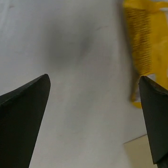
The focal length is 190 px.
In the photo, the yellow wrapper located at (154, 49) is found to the right of the gripper.
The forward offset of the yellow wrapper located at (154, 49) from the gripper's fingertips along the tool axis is 4.3cm.
